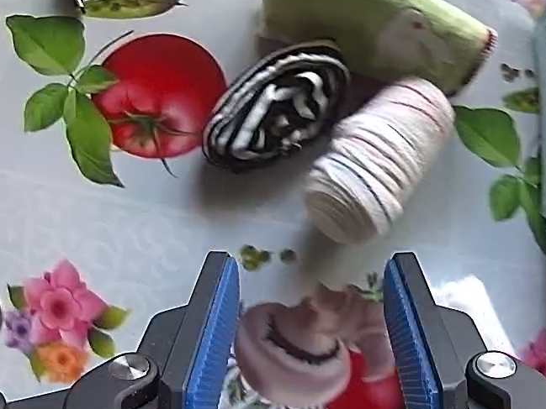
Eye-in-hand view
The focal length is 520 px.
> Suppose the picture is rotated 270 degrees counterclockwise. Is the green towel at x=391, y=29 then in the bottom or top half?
Bottom.
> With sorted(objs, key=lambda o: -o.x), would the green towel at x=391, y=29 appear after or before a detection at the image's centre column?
Before.
